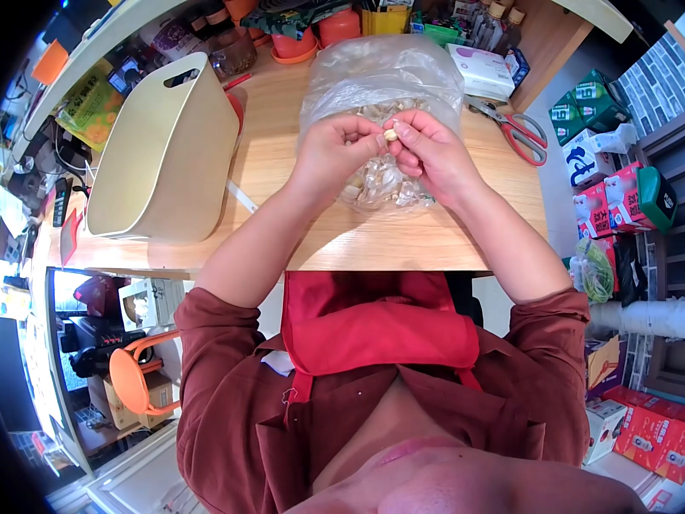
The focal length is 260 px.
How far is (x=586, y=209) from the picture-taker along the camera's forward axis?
2.996 ft

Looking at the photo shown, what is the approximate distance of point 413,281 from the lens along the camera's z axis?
608 mm

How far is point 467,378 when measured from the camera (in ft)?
0.69

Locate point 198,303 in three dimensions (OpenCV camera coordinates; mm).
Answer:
(-172, 53, 275)

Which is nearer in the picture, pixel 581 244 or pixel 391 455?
pixel 391 455

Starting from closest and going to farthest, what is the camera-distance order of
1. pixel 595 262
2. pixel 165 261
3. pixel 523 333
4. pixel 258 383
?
pixel 258 383
pixel 523 333
pixel 165 261
pixel 595 262

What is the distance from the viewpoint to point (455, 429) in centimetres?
16.2

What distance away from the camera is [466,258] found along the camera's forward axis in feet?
1.05

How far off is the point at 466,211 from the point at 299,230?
0.618 feet

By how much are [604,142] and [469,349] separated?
1374mm

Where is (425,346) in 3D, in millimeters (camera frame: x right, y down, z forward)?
(84, 92, 248)

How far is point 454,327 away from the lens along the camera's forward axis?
0.928 ft

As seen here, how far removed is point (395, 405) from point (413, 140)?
255 millimetres

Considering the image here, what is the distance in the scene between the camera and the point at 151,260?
368mm

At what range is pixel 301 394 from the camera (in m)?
0.21

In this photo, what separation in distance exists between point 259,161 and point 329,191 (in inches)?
6.83

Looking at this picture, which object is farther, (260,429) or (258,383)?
(258,383)

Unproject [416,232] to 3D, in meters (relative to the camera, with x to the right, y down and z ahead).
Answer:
(0.096, -0.032, 0.334)

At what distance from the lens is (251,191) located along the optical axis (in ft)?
1.19

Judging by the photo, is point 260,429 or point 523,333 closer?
point 260,429

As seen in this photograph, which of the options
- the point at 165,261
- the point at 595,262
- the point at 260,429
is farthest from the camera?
the point at 595,262

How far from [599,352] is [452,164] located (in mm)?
1197

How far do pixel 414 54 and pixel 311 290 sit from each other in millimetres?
492
